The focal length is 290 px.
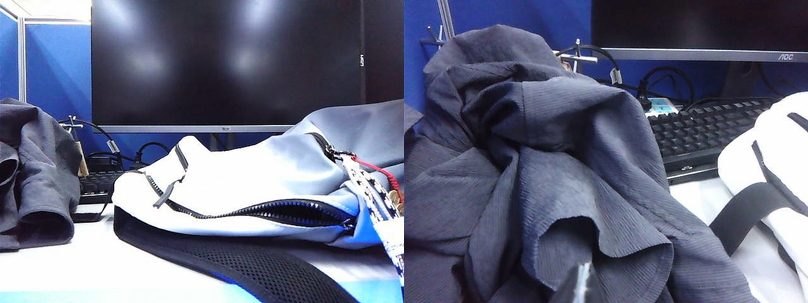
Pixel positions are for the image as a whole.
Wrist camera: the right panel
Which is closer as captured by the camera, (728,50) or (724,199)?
(724,199)

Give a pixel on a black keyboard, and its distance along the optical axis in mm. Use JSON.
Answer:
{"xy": [700, 129], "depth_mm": 426}

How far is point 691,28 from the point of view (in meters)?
0.426

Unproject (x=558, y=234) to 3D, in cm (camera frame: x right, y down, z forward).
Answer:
(-3.1, 4.8, 16.8)

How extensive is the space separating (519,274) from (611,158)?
10.2 centimetres

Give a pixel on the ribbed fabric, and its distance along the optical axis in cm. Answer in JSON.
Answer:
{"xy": [549, 183], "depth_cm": 18.3}

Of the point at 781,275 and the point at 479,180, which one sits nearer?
the point at 479,180

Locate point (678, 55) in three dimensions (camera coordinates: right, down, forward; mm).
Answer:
(103, -150, 443)

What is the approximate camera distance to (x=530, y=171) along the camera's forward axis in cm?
19.5

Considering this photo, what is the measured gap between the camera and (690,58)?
0.449 m

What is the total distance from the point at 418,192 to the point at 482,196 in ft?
0.126

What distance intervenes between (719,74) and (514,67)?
453 millimetres

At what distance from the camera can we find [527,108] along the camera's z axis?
204mm

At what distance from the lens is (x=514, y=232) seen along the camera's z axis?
19.1 centimetres

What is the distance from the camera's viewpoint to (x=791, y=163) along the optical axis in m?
0.267

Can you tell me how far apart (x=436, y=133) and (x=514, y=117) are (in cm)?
7.7

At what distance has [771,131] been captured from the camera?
29.5 centimetres

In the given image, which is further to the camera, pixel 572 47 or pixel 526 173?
pixel 572 47

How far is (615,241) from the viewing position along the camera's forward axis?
0.188m
